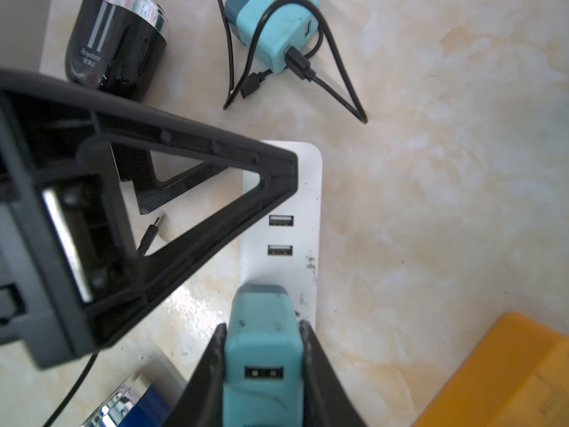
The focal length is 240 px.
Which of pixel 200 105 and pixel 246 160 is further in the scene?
pixel 200 105

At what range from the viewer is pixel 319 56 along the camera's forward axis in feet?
0.537

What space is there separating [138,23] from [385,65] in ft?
0.521

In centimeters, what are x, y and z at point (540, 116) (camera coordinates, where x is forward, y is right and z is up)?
(16.1, 15.5, 5.5)

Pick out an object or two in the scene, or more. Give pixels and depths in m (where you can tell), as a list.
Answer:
- white power strip (304, 184)
- black electric shaver (115, 48): 0.134 m
- teal adapter (261, 325): 0.083 m

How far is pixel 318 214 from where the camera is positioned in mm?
126

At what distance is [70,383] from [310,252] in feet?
0.671

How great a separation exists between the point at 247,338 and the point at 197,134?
0.063 meters

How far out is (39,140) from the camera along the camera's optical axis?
0.165ft

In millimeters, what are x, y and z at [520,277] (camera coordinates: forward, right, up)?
(162, 142, -36)

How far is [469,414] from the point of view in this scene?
142 millimetres

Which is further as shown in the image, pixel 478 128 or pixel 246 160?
pixel 478 128

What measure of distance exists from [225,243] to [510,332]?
6.66 inches

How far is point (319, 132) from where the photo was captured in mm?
163

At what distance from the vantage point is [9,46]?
16.7 centimetres

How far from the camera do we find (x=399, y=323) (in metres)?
0.163

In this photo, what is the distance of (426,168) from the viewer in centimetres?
16.2

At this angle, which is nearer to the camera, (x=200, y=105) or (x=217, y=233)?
(x=217, y=233)
